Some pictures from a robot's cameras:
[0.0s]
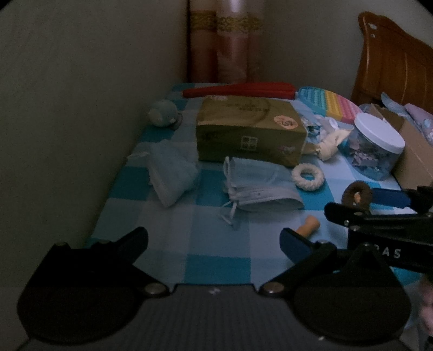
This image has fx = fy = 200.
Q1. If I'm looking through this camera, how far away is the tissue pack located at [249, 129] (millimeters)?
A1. 223mm

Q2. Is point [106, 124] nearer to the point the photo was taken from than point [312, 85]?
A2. yes

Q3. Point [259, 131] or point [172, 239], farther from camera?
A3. point [259, 131]

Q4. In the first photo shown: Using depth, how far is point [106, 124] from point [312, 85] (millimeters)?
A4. 1251mm

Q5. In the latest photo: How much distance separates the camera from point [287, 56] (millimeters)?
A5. 961mm

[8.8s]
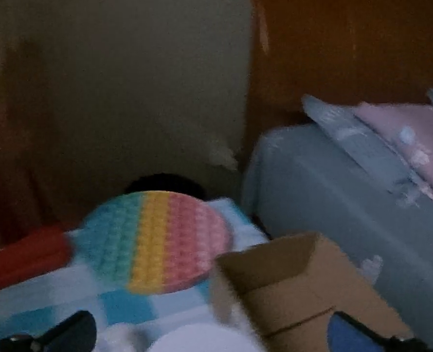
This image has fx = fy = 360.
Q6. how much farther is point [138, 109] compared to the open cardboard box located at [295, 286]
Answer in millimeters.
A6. 743mm

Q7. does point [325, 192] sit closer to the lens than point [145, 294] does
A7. no

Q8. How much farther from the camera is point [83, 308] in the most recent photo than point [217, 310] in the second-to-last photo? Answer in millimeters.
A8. 319mm

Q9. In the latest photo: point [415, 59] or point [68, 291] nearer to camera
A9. point [68, 291]

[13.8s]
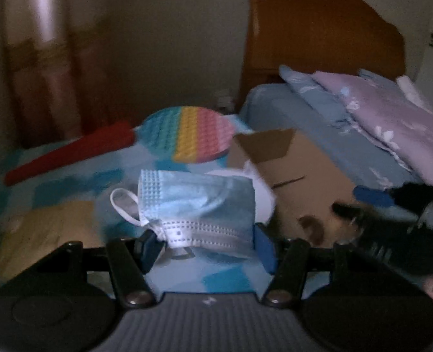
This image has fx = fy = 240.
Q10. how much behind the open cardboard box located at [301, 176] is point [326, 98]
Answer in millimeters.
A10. 514mm

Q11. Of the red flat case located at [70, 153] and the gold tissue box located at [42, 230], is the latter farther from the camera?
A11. no

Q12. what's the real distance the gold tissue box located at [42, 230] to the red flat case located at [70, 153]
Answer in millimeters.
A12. 217mm

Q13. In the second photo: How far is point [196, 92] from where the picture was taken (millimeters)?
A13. 1200mm

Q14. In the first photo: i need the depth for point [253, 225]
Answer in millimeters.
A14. 195mm

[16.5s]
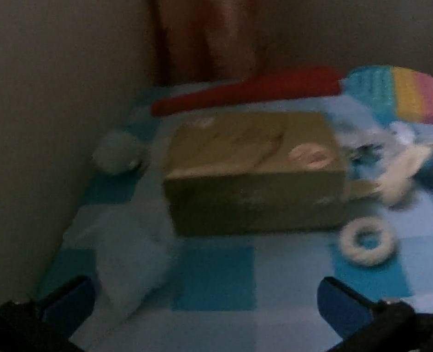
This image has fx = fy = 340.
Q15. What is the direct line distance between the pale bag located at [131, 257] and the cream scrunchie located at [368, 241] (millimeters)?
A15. 177mm

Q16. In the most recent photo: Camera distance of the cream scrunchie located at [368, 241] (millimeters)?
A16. 244mm

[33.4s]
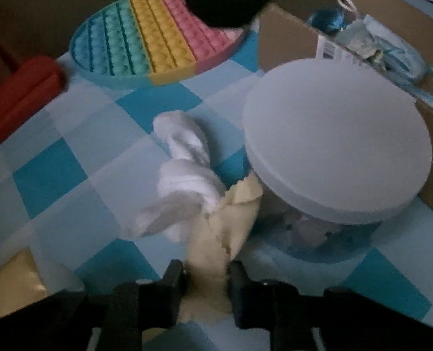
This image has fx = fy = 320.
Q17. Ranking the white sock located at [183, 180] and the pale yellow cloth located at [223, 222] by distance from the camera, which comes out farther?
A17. the white sock

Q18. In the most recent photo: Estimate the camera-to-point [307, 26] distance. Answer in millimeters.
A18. 189mm

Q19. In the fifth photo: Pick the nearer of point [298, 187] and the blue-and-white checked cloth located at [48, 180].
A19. point [298, 187]

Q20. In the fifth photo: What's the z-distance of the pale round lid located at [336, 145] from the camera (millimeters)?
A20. 134mm

